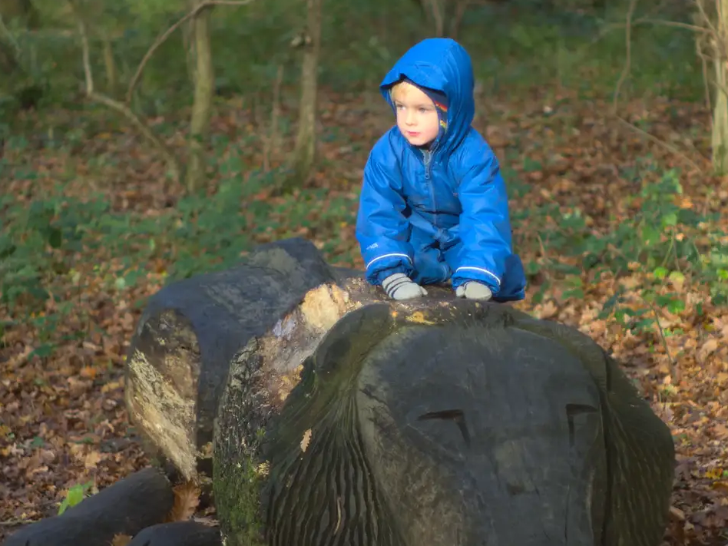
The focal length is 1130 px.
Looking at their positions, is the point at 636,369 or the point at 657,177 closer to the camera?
the point at 636,369

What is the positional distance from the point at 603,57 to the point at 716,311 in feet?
40.3

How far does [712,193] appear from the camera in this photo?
11963 millimetres

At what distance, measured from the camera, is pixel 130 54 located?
21.0m

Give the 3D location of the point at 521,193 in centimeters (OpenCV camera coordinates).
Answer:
(175, -89, 1254)

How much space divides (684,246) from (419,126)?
259 inches

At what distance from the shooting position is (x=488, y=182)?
3.97m

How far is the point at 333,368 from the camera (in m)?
3.37

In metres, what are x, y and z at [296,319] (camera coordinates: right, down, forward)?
(-0.24, 0.16, 4.06)

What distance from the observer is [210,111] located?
15466mm

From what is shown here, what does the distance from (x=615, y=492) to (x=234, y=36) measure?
65.8ft

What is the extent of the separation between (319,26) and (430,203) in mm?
10111

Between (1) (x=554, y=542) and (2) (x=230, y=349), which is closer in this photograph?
(1) (x=554, y=542)

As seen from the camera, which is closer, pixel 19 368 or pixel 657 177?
pixel 19 368

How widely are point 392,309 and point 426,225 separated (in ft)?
2.84

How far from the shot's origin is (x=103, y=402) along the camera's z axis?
333 inches

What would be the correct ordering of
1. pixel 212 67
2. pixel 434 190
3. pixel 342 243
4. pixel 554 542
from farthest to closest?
pixel 212 67
pixel 342 243
pixel 434 190
pixel 554 542

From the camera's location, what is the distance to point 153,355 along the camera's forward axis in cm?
566

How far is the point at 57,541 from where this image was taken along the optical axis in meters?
5.11

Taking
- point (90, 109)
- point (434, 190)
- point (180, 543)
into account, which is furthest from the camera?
point (90, 109)

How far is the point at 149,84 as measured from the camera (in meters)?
19.5

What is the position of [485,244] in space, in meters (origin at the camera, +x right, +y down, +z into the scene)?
(0.41, -0.10, 3.83)

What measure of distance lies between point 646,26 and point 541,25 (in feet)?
6.79
